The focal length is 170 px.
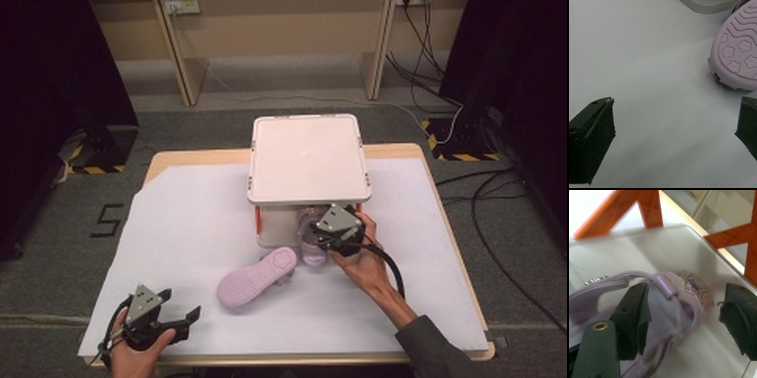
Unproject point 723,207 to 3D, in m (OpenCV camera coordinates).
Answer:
(0.599, -0.754, 1.647)

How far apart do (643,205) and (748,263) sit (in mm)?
198

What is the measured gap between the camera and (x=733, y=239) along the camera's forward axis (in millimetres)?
292

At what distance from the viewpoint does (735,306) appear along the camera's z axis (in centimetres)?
8.6

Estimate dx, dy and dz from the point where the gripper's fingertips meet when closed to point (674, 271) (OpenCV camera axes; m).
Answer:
(0.002, -0.025, 0.127)

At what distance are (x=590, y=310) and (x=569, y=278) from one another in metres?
0.040

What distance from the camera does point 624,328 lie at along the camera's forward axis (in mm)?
70

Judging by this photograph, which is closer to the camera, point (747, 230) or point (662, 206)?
point (747, 230)

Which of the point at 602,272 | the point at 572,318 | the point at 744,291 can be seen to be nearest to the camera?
the point at 744,291

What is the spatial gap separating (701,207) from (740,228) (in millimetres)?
1723

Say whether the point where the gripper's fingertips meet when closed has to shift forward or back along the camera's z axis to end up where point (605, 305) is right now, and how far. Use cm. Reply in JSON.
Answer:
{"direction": "forward", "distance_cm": 5.6}

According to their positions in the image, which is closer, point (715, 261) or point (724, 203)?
point (715, 261)

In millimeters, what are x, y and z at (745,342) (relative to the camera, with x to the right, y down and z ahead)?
(38, 27, 77)

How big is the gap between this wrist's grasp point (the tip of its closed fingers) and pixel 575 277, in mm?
115

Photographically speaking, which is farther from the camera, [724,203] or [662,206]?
[724,203]

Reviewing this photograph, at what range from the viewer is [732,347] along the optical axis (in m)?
0.196

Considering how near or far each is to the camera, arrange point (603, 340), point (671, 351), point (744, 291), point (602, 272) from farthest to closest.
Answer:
point (602, 272), point (671, 351), point (744, 291), point (603, 340)

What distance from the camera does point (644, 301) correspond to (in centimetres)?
8.6

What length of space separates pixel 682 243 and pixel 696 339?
0.547 ft

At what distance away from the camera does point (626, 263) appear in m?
0.211

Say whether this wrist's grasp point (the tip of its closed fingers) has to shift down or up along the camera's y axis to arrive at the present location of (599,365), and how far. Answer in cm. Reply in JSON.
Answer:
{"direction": "down", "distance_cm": 1.7}

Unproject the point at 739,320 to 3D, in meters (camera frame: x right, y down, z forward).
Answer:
(0.038, 0.018, 0.083)

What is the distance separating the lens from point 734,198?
154.8cm

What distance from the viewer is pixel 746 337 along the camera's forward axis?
0.250ft

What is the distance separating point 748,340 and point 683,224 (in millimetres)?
293

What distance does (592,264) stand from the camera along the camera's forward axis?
0.622 feet

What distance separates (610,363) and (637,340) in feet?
0.073
